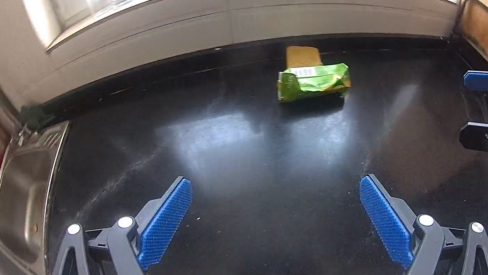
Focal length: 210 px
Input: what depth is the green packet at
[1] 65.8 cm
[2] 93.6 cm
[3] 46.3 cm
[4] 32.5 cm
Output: [4]
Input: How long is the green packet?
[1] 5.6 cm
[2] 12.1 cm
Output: [2]
